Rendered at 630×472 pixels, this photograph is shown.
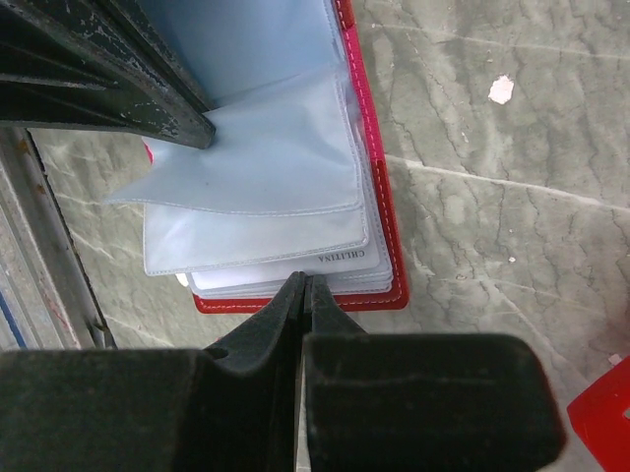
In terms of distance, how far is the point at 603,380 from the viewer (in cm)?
10.9

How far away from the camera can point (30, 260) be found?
0.789 ft

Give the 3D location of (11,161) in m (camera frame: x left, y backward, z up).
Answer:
(0.181, -0.223, 0.042)

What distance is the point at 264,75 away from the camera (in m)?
0.13

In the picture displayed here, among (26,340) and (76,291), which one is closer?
(76,291)

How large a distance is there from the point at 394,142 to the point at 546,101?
4.7 centimetres

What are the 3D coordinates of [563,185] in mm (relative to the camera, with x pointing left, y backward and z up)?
(-74, -118, 15)

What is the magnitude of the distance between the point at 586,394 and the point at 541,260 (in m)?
0.04

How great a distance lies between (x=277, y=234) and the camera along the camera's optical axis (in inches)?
5.21

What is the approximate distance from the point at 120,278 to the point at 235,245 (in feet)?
0.37

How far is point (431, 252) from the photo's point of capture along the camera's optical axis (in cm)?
14.1

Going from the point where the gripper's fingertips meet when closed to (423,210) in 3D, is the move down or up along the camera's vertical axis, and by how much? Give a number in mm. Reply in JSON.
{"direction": "up", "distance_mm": 25}

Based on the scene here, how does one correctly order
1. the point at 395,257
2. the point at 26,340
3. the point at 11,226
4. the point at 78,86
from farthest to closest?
the point at 26,340, the point at 11,226, the point at 395,257, the point at 78,86

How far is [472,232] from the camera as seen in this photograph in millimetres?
133

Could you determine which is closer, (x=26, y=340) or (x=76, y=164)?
(x=76, y=164)

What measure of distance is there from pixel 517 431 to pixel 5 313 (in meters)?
0.34

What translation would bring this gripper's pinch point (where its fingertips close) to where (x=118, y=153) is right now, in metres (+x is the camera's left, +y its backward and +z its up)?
(0.094, -0.033, 0.055)

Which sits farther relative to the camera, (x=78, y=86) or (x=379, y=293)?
(x=379, y=293)

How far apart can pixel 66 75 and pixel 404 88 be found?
10.2 cm

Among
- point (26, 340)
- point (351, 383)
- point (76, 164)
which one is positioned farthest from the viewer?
point (26, 340)

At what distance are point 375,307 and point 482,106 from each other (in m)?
0.08

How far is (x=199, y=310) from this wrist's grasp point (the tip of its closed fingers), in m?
0.08

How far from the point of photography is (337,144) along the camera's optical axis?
0.12 metres

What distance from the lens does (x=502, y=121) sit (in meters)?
0.12

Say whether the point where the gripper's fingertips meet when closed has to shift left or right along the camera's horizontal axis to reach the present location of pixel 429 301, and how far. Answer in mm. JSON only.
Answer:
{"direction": "right", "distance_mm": 44}

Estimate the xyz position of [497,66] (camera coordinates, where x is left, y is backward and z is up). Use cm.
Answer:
(-5.2, -11.4, 5.0)

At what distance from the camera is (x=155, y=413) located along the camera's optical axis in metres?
0.03
